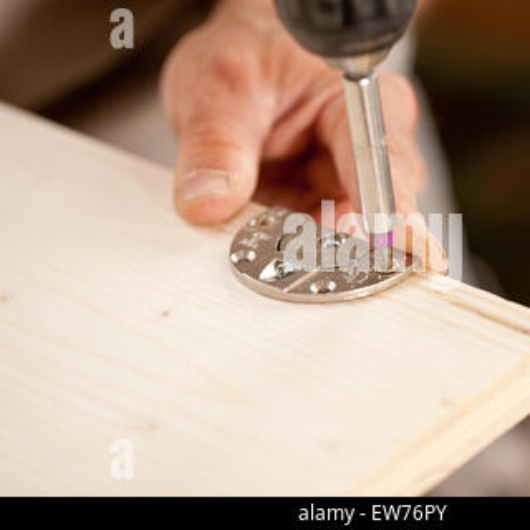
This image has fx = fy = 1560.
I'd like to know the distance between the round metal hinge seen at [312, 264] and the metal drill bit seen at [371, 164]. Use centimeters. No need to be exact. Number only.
6
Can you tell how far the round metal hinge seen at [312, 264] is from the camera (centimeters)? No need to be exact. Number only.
54
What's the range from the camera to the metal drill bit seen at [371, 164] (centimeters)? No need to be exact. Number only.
50
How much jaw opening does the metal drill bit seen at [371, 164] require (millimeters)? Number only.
10
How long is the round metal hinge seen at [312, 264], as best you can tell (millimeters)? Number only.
61
